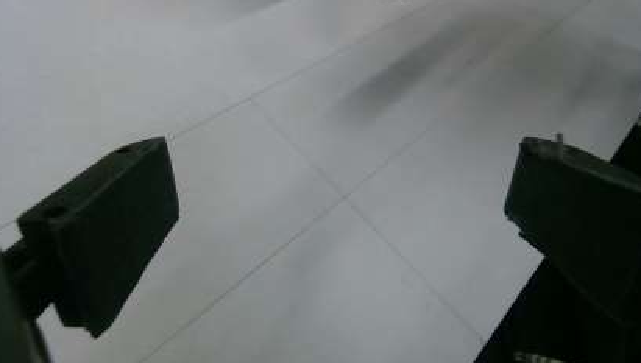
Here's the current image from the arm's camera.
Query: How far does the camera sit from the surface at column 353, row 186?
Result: 8.2 in
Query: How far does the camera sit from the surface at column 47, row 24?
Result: 8.8 in
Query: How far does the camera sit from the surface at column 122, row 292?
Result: 2.7 in
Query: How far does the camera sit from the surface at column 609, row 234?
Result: 2.5 in
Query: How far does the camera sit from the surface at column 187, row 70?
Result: 9.0 in
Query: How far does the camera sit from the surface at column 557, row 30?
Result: 13.3 in
